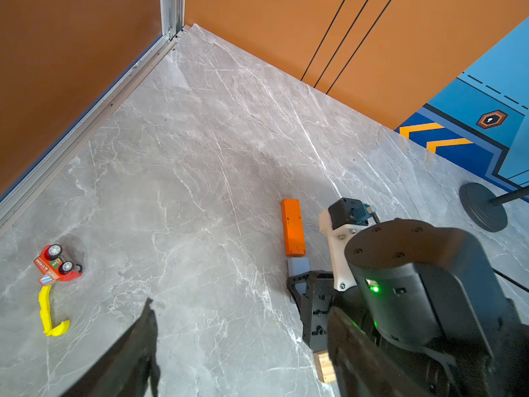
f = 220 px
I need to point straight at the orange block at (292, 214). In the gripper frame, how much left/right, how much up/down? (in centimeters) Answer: 7.9 centimeters to the right, 10.4 centimeters down
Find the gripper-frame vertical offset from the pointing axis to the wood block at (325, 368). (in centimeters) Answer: 22.8 centimeters down
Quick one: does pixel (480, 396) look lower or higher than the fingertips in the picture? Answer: Lower
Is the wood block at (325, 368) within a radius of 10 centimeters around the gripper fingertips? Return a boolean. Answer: False
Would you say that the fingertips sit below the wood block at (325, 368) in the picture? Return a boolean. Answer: False
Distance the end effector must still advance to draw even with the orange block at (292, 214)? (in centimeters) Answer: Roughly 25.3 centimeters
